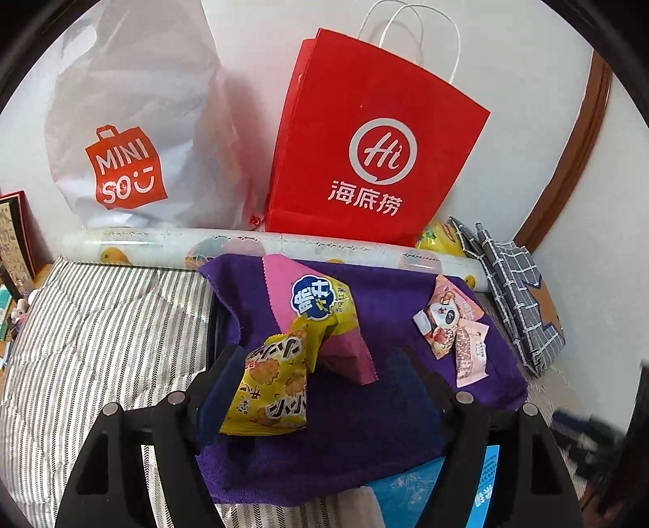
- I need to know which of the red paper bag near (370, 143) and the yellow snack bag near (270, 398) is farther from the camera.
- Probably the red paper bag.
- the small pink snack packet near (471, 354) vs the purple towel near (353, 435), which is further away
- The small pink snack packet is further away.
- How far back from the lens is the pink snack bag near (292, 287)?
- Its depth is about 191 mm.
